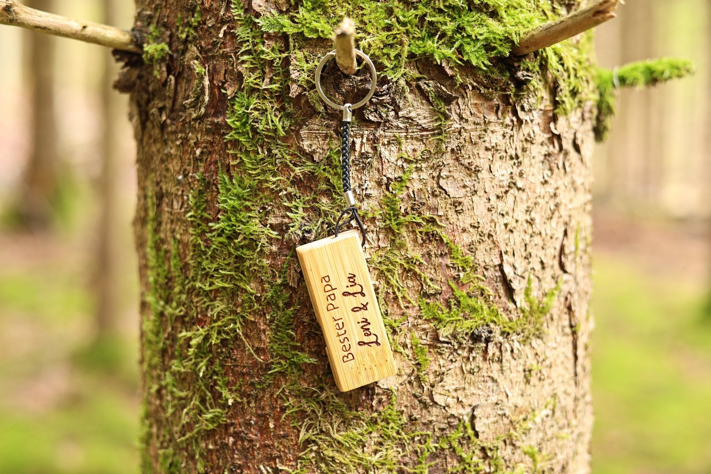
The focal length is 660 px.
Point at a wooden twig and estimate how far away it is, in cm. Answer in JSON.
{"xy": [345, 46], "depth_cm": 24.5}
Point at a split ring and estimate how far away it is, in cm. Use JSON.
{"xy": [372, 79], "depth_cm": 28.2}
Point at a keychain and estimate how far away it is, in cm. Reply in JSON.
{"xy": [348, 280], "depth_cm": 28.6}
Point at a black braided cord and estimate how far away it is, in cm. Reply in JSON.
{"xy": [348, 184], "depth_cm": 28.4}
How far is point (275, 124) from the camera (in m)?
0.287
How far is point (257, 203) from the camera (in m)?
0.292
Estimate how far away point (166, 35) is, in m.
0.313
